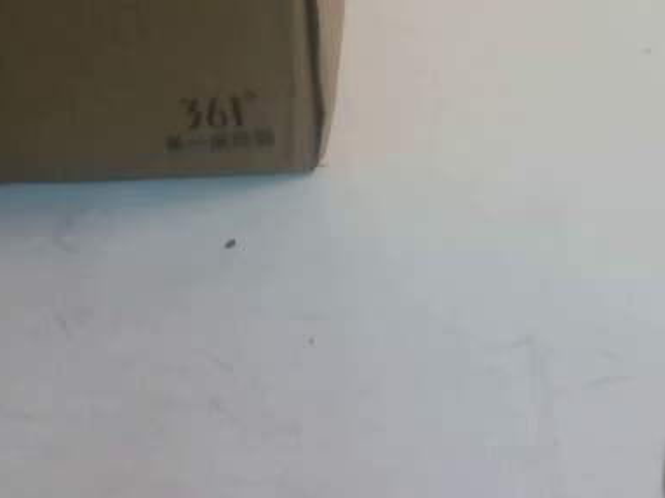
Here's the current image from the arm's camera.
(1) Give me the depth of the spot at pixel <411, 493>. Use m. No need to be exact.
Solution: Approximately 0.28 m.
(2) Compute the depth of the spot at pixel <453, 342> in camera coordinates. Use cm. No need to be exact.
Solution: Approximately 32 cm.
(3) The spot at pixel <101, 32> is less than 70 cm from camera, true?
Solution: Yes.
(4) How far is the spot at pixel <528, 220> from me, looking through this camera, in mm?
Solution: Approximately 365 mm.
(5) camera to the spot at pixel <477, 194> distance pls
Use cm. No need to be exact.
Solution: Approximately 38 cm.
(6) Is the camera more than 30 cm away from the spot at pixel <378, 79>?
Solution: Yes.
